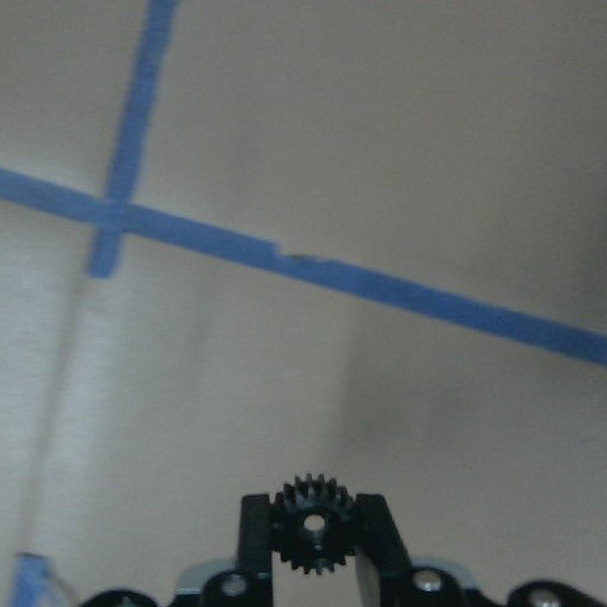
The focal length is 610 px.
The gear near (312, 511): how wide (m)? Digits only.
0.019
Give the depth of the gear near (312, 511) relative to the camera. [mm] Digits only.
141
